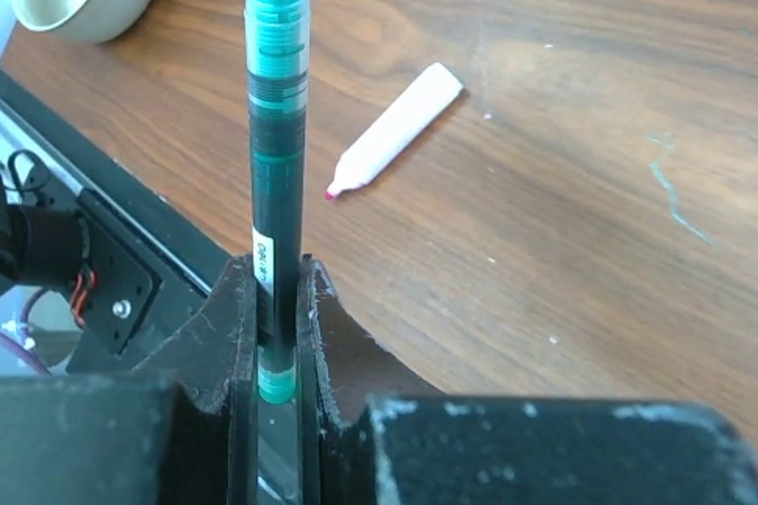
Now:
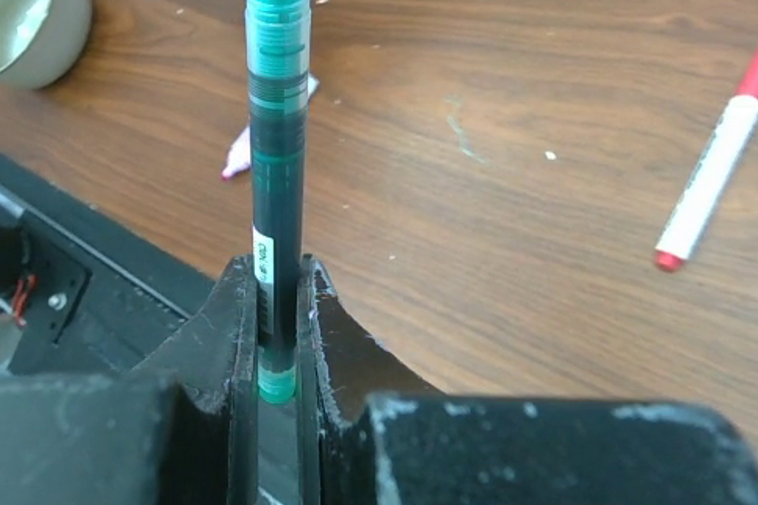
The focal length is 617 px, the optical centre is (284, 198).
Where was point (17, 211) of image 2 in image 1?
[77, 188]
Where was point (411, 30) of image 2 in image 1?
[604, 28]
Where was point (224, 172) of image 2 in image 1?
[328, 188]
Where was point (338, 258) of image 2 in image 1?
[475, 326]
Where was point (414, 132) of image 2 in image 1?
[598, 174]
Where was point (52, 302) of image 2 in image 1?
[116, 309]
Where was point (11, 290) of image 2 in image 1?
[71, 285]
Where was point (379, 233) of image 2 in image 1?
[535, 304]
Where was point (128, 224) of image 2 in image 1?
[205, 227]
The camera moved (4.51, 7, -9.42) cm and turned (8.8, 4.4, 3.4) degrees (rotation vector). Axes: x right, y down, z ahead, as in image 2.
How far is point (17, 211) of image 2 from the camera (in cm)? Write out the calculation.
Same point in image 1: (77, 188)
Lens distortion: small
With the camera's turn undone = (77, 188) rotated by (-8.8, -4.4, -3.4) degrees = (23, 299)
Shift in y = 299 - 211 = 88 px
Pixels from centre = 299 - 198 = 101 px
Depth = (focal length × move down - pixels from centre × move ahead) / shift = (617 × 7 - 101 × (-9.42)) / 88 = (4319 - (-951.42)) / 88 = 5270.42 / 88 = 59.9 cm
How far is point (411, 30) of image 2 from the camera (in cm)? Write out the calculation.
Same point in image 1: (604, 28)
Lens distortion: small
With the camera's turn undone = (604, 28) rotated by (-8.8, -4.4, -3.4) degrees = (530, 115)
Shift in x = 530 - 411 = 119 px
Pixels from centre = 530 - 284 = 246 px
Depth = (focal length × move right - pixels from centre × move ahead) / shift = (617 × 4.51 - 246 × (-9.42)) / 119 = (2782.67 - (-2317.32)) / 119 = 5099.99 / 119 = 42.9 cm
